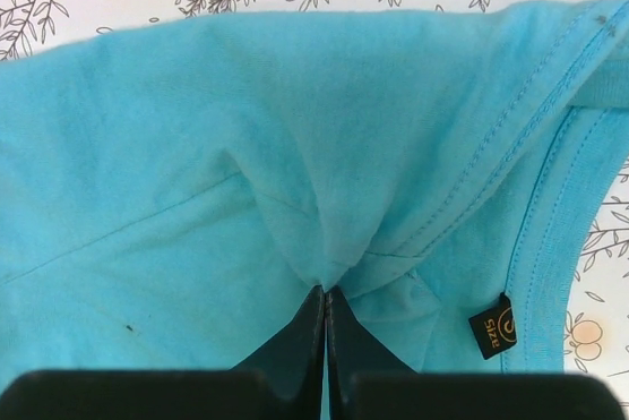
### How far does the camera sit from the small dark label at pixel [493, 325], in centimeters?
~15.2 centimeters

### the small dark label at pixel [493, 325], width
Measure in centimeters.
~1.4 centimeters

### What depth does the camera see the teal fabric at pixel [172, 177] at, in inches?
~6.1 inches

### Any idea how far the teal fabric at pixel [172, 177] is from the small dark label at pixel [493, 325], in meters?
~0.123 meters

